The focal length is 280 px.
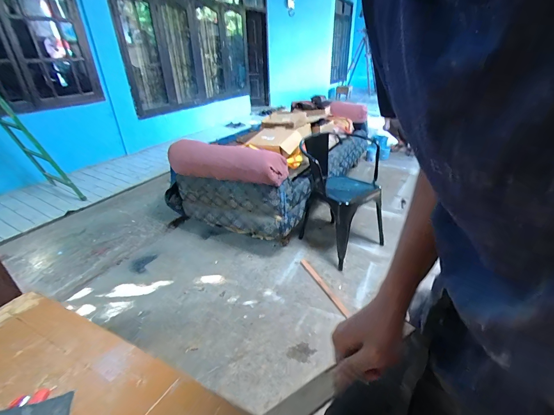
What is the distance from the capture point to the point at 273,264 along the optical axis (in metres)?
1.74

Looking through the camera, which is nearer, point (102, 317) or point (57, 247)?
point (102, 317)

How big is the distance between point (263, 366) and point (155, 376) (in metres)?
0.95

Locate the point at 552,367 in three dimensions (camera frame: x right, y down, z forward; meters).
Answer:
(0.176, 0.102, 0.178)

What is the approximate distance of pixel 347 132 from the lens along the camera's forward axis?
266.4 cm

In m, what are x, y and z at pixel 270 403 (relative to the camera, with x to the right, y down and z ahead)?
(-0.026, 0.742, 1.054)

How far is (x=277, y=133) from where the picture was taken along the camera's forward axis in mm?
1786

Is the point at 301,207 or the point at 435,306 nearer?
the point at 435,306

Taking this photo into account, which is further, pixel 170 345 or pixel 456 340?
pixel 170 345

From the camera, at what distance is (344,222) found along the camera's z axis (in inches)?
62.43

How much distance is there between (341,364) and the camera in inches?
12.89

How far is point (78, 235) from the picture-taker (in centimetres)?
200.1

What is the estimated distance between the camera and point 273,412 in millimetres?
293

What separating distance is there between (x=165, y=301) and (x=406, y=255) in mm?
1452

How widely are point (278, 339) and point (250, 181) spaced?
801 mm

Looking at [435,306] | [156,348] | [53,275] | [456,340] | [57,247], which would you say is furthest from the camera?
[57,247]

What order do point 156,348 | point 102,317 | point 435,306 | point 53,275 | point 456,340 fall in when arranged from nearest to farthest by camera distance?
point 456,340
point 435,306
point 156,348
point 102,317
point 53,275

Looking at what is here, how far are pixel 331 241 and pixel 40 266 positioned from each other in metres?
1.90

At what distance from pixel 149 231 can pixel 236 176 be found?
3.022ft

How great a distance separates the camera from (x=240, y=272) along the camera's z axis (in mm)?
1704

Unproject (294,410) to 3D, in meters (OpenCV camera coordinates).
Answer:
(0.019, 0.215, 0.294)

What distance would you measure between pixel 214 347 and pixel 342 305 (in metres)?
0.67

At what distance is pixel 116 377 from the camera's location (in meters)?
0.35
